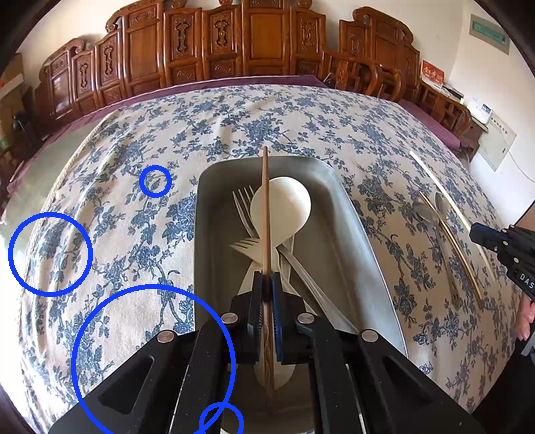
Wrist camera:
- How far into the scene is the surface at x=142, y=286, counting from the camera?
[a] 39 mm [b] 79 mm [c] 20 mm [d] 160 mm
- d
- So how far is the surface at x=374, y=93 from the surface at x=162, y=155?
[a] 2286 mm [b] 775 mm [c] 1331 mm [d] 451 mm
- b
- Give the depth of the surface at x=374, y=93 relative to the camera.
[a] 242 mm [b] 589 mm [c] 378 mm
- b
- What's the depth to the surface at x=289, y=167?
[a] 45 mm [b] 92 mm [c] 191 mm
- c
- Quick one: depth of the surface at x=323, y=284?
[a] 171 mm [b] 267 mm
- a
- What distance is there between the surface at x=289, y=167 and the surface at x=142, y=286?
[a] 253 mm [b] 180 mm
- b
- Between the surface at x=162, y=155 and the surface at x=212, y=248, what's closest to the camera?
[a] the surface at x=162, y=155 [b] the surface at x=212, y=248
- b
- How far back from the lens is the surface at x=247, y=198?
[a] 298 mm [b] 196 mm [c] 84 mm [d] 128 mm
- b
